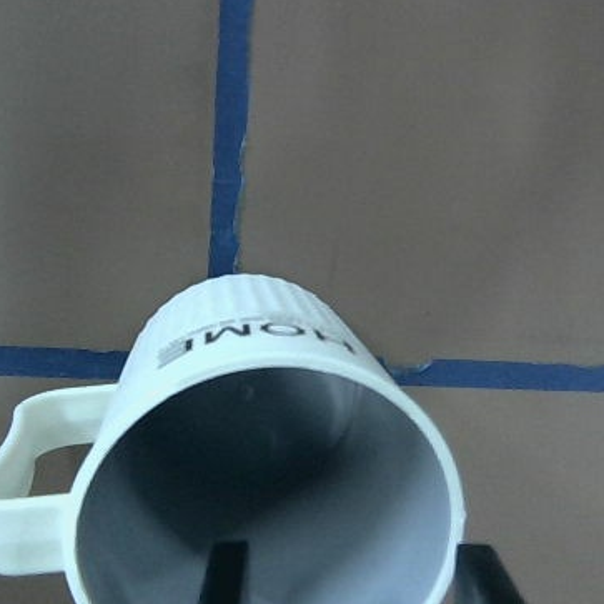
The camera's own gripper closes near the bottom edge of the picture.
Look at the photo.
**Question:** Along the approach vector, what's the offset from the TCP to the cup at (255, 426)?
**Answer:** ~0.095m

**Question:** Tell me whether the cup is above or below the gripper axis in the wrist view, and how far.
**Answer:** 0.010m up

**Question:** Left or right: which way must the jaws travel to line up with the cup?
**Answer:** left

